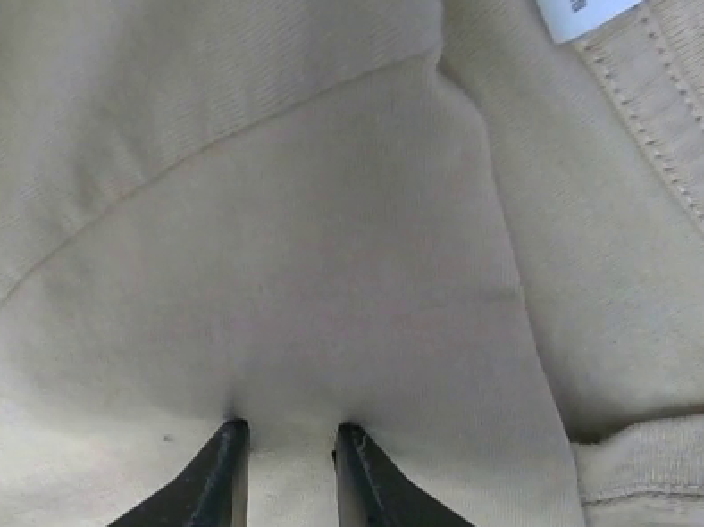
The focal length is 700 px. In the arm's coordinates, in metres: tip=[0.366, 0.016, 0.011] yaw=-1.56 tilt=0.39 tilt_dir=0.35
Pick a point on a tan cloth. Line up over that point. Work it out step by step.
Tan cloth: at (86, 186)
Where the gripper would land: (293, 426)
Offset right in the picture: about -0.038 m
Offset up in the picture: about 0.053 m
Picture right, in the arm's axes = (cos(yaw), sin(yaw)) = (cos(-1.56), sin(-1.56)) = (0.011, -1.000)
Picture up, in the arm's axes = (-sin(yaw), cos(yaw)) = (1.000, 0.011)
Move = offset right * picture right + offset up * picture up = -0.038 * (0.011, -1.000) + 0.053 * (1.000, 0.011) = (0.053, 0.039) m
Goal = tip + move = (0.366, 0.016) + (0.053, 0.039) = (0.419, 0.055) m
Length of the move = sqrt(0.053^2 + 0.039^2) = 0.066 m
Lined up before the move (within 0.02 m)? 0.066 >= 0.02, so no
